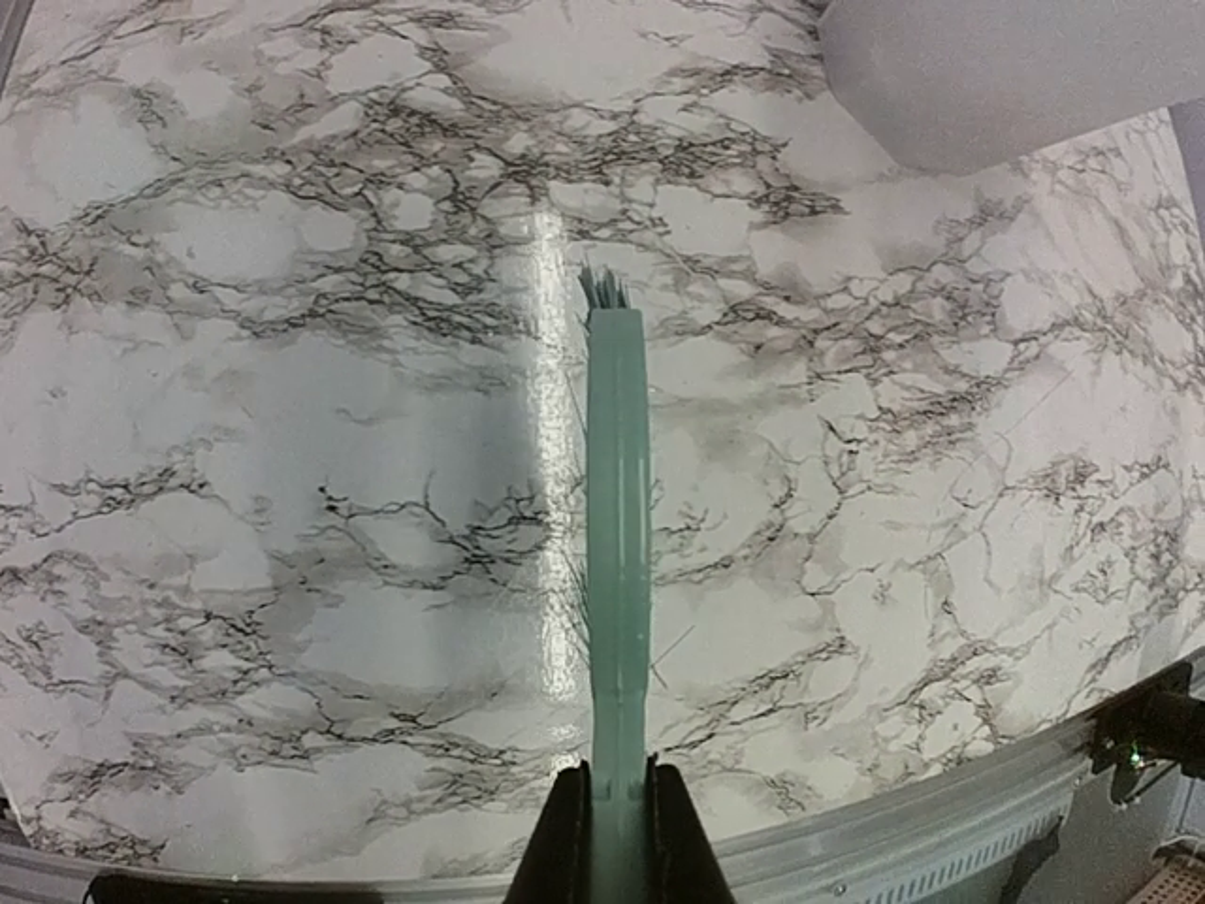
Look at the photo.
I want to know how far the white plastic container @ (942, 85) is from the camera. About 281 mm
